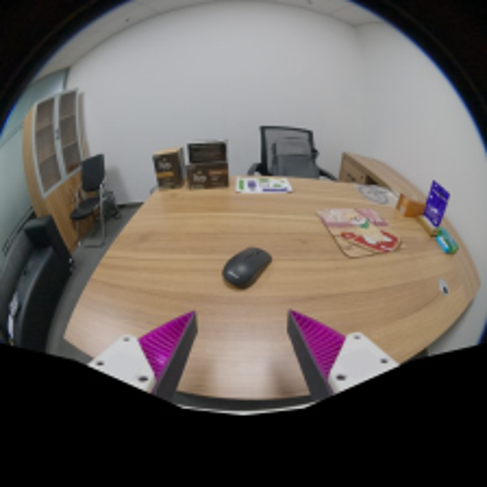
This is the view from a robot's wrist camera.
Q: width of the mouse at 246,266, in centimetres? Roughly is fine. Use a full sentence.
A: A gripper closing on the mouse at 246,266 needs an opening of about 6 centimetres.
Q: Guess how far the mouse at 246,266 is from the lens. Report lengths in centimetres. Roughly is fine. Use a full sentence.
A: The distance between the lens and the mouse at 246,266 is 34 centimetres.
